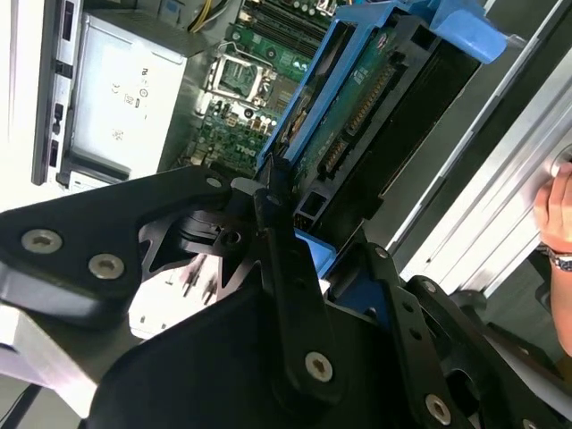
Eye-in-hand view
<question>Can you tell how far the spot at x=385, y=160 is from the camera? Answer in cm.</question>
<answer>12.0 cm</answer>
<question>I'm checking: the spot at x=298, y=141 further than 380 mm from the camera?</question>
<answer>nope</answer>
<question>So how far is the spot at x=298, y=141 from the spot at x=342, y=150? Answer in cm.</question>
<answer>3.7 cm</answer>
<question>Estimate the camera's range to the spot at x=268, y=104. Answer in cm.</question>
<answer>43.2 cm</answer>
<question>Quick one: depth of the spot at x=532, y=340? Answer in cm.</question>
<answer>193.3 cm</answer>
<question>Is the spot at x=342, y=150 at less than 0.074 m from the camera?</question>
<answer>nope</answer>
